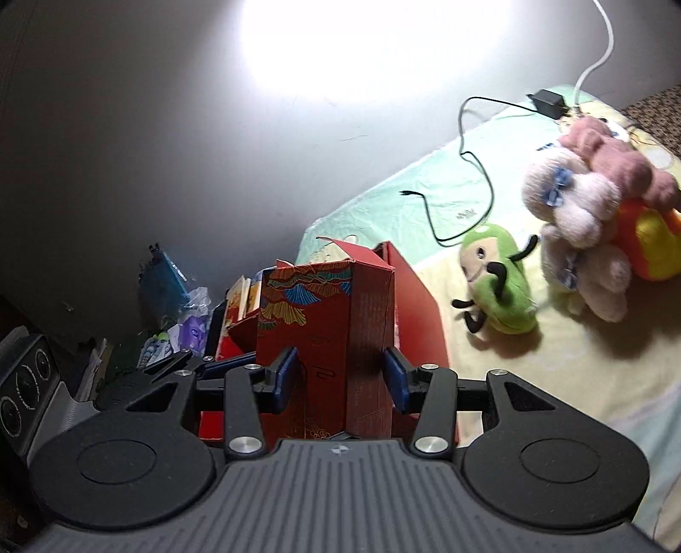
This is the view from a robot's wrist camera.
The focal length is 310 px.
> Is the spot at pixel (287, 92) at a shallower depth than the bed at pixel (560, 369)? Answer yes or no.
no
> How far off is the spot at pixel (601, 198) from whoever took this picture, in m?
around 0.190 m
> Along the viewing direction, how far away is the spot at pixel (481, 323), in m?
around 0.322 m
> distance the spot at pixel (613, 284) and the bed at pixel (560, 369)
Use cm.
around 10.5 cm
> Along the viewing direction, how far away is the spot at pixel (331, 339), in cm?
around 12.0 cm
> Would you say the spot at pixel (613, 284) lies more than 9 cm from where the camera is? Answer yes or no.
yes
